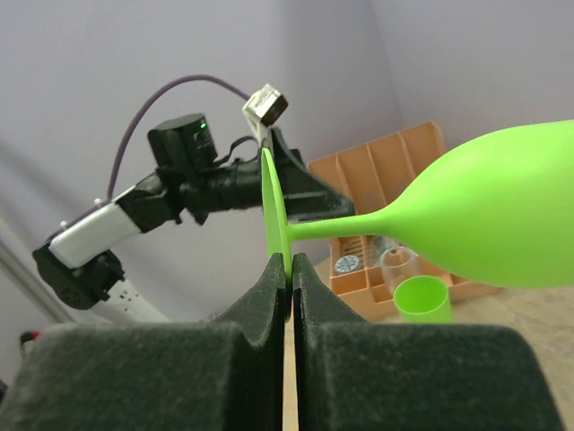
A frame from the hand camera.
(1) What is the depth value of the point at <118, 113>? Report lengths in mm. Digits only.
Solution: 827
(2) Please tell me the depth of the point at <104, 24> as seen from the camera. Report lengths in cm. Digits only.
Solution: 76.0
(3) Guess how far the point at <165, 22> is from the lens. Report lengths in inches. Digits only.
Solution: 30.6
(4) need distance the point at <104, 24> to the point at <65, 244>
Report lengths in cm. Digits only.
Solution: 52.4
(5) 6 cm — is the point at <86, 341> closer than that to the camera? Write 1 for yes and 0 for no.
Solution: 1
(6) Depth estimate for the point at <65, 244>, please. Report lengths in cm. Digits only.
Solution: 52.7
